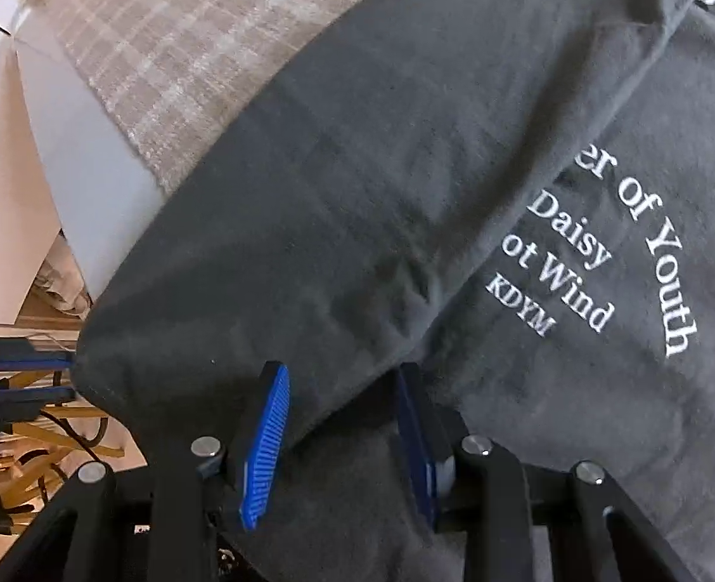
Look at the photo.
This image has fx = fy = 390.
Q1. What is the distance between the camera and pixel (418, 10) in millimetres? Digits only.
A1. 121

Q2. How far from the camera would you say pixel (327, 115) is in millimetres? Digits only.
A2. 129

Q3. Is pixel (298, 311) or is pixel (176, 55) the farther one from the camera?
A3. pixel (176, 55)

